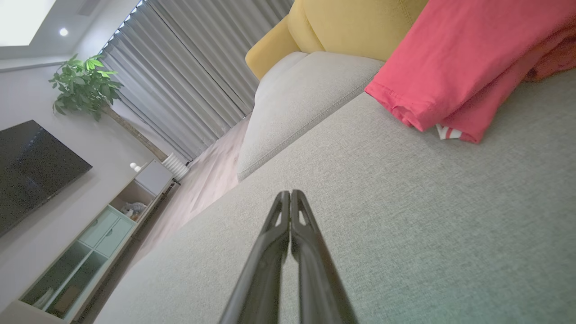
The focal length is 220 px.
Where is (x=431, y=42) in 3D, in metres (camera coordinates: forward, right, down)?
(0.211, 0.140, -0.135)

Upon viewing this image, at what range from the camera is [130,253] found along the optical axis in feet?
7.33

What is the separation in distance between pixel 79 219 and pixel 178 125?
2.07m

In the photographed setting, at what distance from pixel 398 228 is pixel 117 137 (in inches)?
147.84

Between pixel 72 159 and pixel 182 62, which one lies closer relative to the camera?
pixel 72 159

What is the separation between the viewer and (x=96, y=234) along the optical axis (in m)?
1.85

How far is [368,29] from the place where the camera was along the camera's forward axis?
612 mm

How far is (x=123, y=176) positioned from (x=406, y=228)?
3.36 m

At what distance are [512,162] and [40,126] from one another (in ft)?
11.14

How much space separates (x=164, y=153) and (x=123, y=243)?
169.4 centimetres

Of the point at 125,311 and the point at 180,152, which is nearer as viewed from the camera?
the point at 125,311

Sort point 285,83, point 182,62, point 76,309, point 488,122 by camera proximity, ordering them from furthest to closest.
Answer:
point 182,62, point 76,309, point 285,83, point 488,122

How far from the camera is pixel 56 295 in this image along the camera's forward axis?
1540 millimetres

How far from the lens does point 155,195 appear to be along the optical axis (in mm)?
2588

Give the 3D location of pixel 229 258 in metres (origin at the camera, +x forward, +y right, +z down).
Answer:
(0.283, -0.075, 0.100)

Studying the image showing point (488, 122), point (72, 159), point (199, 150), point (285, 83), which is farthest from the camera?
point (199, 150)

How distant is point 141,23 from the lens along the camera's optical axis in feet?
9.62

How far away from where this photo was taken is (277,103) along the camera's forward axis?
0.84 m

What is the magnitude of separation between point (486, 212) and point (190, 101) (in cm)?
395.4

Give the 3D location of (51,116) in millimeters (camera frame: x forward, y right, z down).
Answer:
(2378, -2669, -715)

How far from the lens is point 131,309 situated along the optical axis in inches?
14.57

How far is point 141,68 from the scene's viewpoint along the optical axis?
10.554ft

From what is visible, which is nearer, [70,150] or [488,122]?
[488,122]
